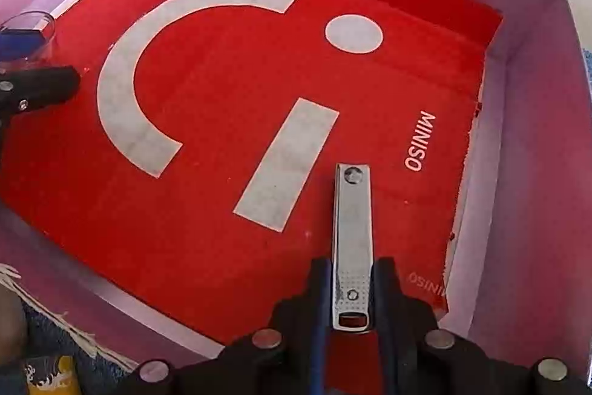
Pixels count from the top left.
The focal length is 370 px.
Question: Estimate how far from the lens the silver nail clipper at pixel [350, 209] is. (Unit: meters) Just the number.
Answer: 0.134

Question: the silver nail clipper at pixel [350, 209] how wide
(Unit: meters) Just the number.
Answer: 0.014

